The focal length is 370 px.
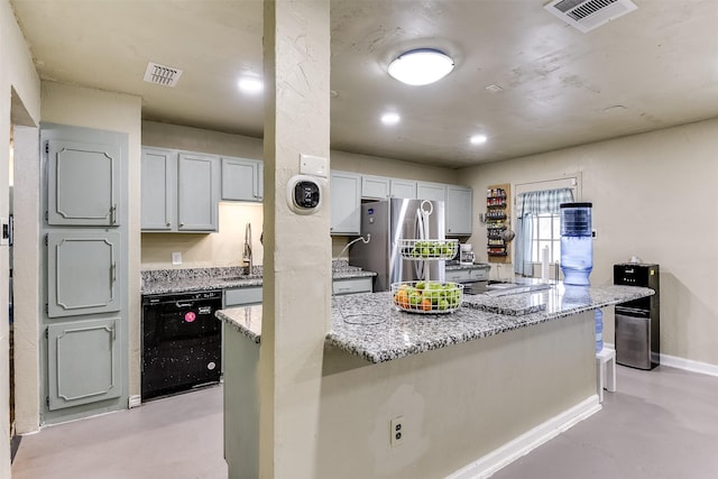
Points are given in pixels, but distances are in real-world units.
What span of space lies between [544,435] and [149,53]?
347cm

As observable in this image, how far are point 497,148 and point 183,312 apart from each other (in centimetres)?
407

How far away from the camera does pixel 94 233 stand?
280 centimetres

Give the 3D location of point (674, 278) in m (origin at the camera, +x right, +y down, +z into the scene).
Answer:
(3.29, 0.41, 3.90)

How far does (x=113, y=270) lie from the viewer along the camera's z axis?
9.39 ft

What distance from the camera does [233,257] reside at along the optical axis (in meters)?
4.13

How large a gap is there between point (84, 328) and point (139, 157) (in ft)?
4.47

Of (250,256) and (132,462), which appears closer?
(132,462)

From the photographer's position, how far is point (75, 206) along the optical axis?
272cm

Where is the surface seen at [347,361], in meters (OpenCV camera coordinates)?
(-0.05, 0.51, 1.54)

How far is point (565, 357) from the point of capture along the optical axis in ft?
8.49

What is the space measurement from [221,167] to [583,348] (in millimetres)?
3499

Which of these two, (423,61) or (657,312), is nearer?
(423,61)

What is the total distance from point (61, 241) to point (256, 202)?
1.68m

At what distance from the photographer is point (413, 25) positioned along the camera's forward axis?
2.02 m

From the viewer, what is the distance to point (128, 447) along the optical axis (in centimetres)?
239

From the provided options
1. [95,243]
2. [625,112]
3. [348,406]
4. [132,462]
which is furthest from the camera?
[625,112]

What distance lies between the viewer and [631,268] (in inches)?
153

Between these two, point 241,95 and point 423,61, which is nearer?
point 423,61

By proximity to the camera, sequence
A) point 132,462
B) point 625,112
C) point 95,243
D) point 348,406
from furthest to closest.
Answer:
point 625,112 > point 95,243 > point 132,462 > point 348,406

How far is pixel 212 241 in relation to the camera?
3998mm

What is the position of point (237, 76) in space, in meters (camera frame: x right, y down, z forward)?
(-0.87, -1.16, 2.66)

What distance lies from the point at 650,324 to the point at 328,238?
13.1 feet
